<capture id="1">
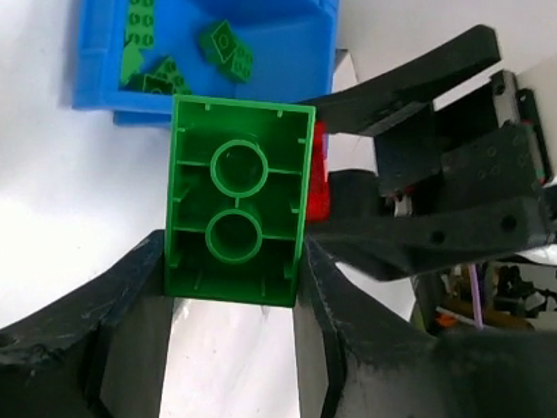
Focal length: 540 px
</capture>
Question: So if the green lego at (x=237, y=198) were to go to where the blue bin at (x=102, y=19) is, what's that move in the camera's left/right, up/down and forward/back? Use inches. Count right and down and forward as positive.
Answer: -4.1, -4.8, +9.8

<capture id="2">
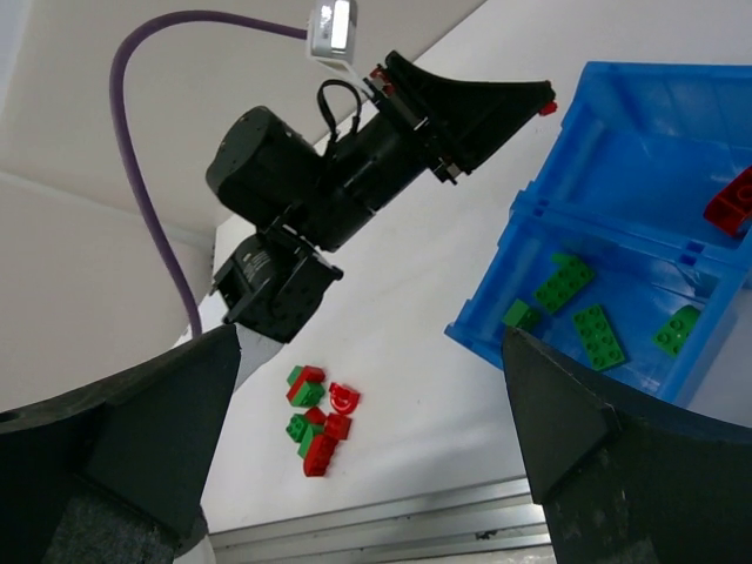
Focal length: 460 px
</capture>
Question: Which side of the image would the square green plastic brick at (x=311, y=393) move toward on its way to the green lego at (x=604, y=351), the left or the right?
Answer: right

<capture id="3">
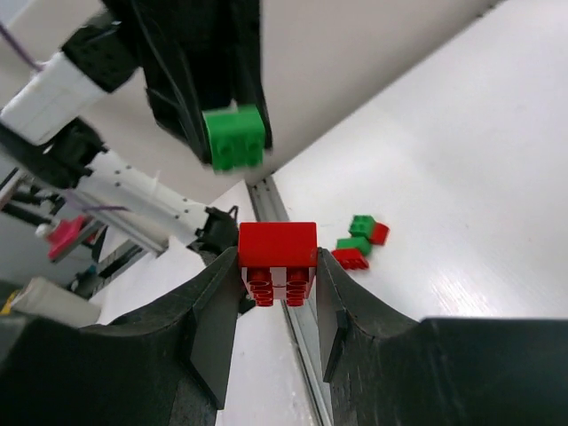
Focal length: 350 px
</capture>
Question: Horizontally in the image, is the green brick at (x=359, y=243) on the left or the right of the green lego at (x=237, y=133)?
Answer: right

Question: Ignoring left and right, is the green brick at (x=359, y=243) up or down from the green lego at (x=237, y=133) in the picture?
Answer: down

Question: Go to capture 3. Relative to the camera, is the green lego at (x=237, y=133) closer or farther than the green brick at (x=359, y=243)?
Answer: closer

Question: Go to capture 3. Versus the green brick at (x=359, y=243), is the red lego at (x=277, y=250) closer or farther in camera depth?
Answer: closer

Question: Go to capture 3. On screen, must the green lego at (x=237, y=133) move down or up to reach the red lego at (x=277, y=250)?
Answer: down

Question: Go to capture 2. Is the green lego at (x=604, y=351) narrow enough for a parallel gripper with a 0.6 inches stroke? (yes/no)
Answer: No

